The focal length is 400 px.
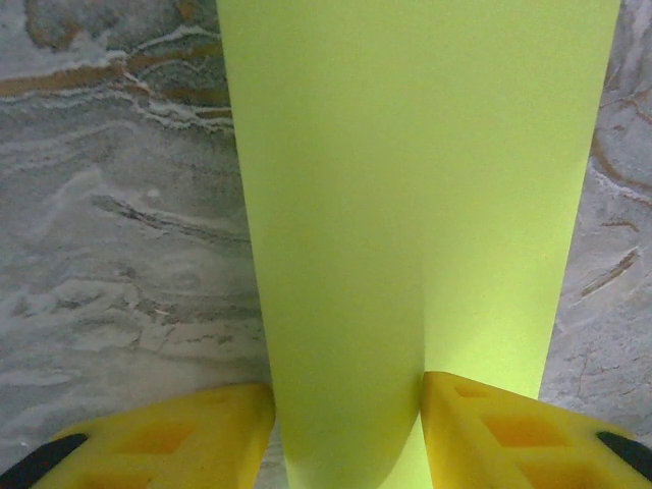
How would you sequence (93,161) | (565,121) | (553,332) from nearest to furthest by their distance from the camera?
1. (93,161)
2. (565,121)
3. (553,332)

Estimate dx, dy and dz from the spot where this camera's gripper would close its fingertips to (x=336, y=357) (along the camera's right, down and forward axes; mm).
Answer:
(0, -12, -9)

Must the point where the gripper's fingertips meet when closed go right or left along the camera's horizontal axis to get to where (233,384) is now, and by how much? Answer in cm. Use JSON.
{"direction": "left", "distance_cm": 2.2}

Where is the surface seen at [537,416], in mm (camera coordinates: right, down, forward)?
(36, 30, 69)

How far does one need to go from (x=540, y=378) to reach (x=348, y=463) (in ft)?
0.233

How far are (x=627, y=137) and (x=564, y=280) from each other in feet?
0.138

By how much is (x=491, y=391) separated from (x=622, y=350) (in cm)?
10.1

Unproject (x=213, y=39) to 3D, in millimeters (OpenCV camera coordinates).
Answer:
(-18, -32, 62)

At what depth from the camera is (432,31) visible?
0.070 m

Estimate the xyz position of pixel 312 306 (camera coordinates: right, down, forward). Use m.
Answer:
(-0.004, 0.012, 0.079)

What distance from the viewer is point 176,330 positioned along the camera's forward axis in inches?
3.01

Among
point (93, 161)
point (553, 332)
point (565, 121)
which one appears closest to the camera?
point (93, 161)

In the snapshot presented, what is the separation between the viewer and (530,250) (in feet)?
0.324

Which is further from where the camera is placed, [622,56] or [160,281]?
[622,56]

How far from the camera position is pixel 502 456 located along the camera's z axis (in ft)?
0.188

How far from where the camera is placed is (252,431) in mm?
82

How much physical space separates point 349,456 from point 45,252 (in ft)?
0.255

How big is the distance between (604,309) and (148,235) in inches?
5.43

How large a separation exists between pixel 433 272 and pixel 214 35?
0.201ft

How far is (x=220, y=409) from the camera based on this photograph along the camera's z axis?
0.073 m

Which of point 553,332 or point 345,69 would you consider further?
point 553,332

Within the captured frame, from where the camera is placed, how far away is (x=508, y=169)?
3.43 inches

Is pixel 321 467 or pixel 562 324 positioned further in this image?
pixel 562 324

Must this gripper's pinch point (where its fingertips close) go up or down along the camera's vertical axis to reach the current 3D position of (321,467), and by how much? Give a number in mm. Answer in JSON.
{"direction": "down", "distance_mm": 18}

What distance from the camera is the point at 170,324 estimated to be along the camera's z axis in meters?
0.076

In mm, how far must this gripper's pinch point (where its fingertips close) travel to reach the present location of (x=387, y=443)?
19

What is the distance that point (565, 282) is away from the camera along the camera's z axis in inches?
4.61
